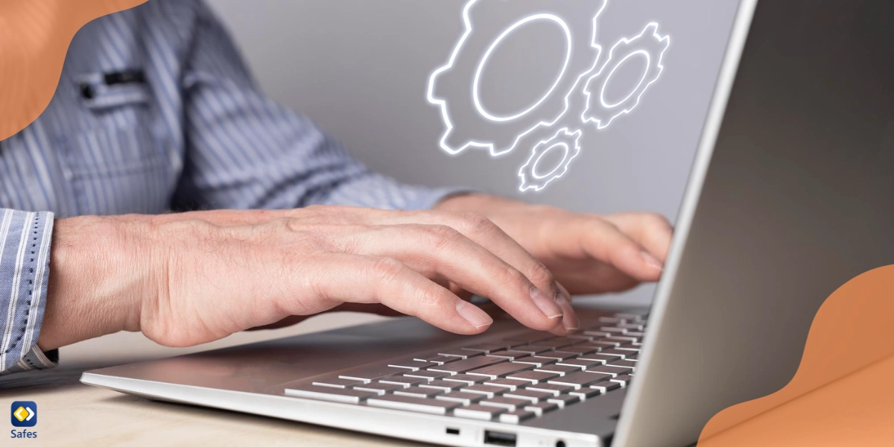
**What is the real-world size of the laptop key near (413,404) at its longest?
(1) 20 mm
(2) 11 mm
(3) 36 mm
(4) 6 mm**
(3)

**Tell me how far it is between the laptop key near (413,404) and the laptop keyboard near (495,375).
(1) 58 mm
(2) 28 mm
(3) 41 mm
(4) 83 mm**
(1)

